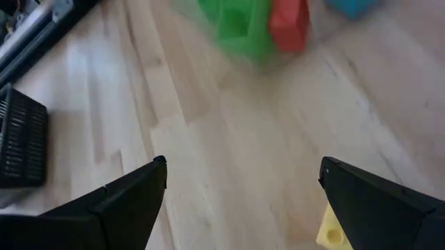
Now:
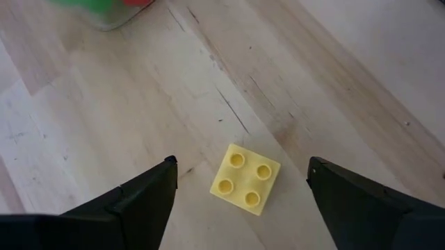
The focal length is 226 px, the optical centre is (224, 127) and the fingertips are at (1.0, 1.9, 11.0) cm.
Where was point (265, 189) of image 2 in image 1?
out of view
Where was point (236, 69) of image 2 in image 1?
[404, 129]
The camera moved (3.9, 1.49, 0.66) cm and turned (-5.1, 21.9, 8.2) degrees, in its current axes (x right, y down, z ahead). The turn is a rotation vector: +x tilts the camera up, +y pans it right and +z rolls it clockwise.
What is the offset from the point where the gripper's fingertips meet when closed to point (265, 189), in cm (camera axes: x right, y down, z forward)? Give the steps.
Same point in image 1: out of view, so can't triangulate
Depth by eye ≈ 13.4 cm
Right of the camera = (x - centre x) * depth / focal length = (265 - 224) * 13.4 / 226 = 2.4 cm
Down from the camera = (y - centre y) * depth / focal length = (189 - 127) * 13.4 / 226 = 3.7 cm
From the fingertips = (right, down, depth) - fingertips = (2.4, 3.7, 13.4) - (1.0, 1.9, 11.0) = (1.4, 1.8, 2.4) cm
Between the fingers? no
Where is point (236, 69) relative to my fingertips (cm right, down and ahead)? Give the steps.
Same point in image 1: (404, 129)
Lens distortion: small
Without the rotation = (404, 129) rotated by (5.1, -21.9, -8.2) degrees = (290, 95)
Parallax in x = 290 - 236 = 54 px
Pixels from centre = 290 - 224 = 66 px
Depth = (focal length * move right - pixels from centre * move ahead) / parallax = (226 * 3.9 - 66 * 0.66) / 54 = (881.4 - 43.56) / 54 = 837.84 / 54 = 15.5 cm
Right of the camera = (x - centre x) * depth / focal length = (236 - 224) * 15.5 / 226 = 0.8 cm
Down from the camera = (y - centre y) * depth / focal length = (69 - 127) * 15.5 / 226 = -4.0 cm
From the fingertips = (right, down, depth) - fingertips = (0.8, -4.0, 15.5) - (1.0, 1.9, 11.0) = (-0.2, -5.9, 4.5) cm
Between the fingers? no
